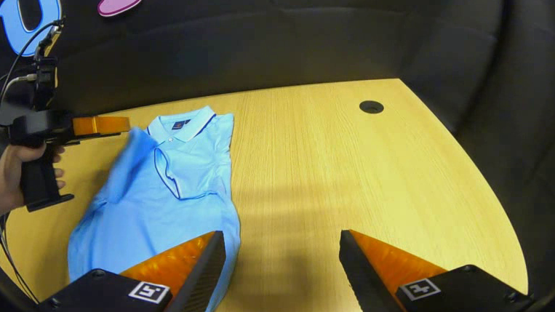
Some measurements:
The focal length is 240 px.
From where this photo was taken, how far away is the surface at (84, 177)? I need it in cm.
41.1 centimeters.
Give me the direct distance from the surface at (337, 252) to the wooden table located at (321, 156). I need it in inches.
7.2 inches.
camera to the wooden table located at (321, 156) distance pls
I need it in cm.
37.8 centimeters.
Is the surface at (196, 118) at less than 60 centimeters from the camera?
Yep.
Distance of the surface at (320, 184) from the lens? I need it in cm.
33.6 centimeters.
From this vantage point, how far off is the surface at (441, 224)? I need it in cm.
24.3 centimeters.
